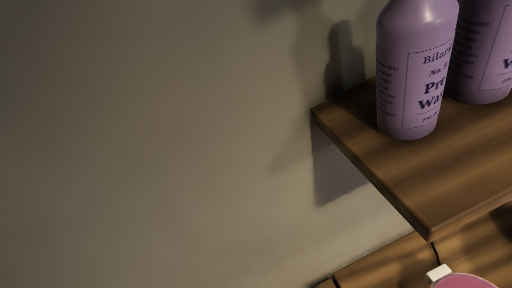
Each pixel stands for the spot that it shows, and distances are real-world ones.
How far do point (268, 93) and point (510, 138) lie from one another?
9.15 inches

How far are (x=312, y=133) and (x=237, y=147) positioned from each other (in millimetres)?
115

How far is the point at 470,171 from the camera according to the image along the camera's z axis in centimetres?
21.0

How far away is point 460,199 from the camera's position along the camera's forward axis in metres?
0.198

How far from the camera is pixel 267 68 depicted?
0.940ft

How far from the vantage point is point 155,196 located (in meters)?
0.346

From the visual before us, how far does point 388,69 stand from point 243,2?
5.75 inches

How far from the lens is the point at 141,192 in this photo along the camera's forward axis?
33.5 centimetres

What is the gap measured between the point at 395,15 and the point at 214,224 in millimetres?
377

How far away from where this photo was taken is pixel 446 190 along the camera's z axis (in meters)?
0.206

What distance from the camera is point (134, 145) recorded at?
29.0 cm

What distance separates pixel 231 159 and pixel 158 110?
0.121 m

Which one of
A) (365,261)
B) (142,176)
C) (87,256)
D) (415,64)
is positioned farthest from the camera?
(365,261)

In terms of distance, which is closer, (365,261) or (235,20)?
(235,20)

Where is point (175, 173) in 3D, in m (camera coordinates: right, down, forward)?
(-0.108, 0.040, 0.334)

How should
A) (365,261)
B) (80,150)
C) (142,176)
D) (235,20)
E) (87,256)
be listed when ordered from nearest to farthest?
(235,20) → (80,150) → (142,176) → (87,256) → (365,261)

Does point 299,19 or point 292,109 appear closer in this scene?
point 299,19

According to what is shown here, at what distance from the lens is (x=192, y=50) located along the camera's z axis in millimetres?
249

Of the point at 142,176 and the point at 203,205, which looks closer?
the point at 142,176

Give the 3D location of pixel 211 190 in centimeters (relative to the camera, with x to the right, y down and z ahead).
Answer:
(-6.7, 7.0, 37.4)

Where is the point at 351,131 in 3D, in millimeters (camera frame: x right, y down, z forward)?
(109, -14, 284)

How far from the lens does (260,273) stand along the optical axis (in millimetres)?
589

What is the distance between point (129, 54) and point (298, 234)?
0.463m
